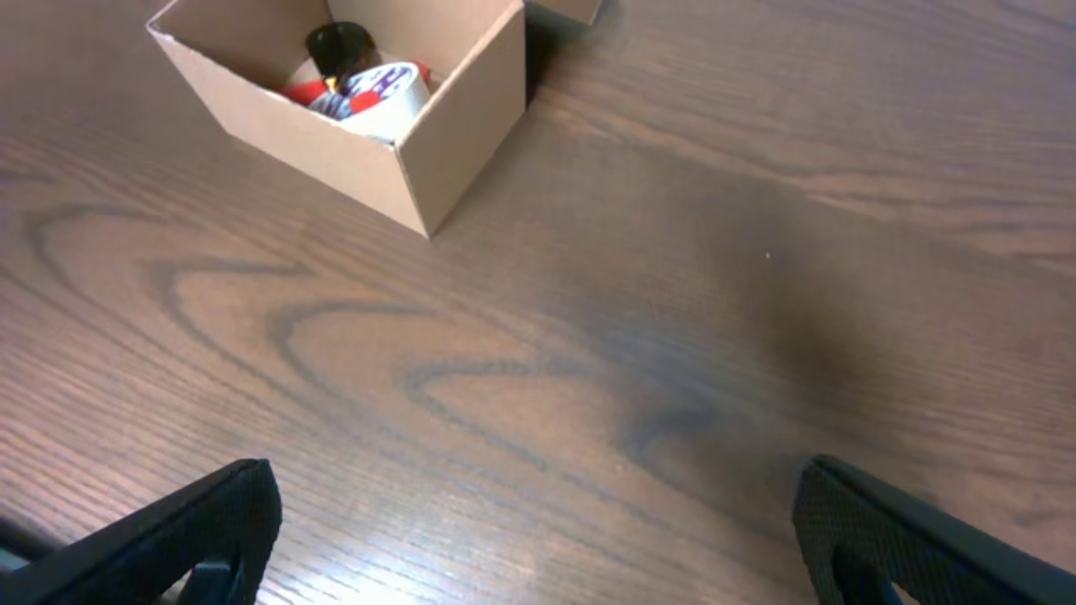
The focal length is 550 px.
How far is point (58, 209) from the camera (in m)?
0.392
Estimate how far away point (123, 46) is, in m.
0.456
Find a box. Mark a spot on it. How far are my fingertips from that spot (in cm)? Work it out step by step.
Where the fingertips would meet: at (531, 500), depth ≈ 9.5 cm
Box: at (229, 41), depth ≈ 37.4 cm
Forward = object depth − fingertip depth = 37.4 − 9.5 = 27.9 cm
Right of the fingertips ≈ -21.0 cm
Down from the fingertips ≈ -21.4 cm
Straight-line distance = √(forward² + right² + down²) = √(27.9² + (-21.0)² + (-21.4)²) = 41.0 cm
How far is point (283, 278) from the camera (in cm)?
36.9
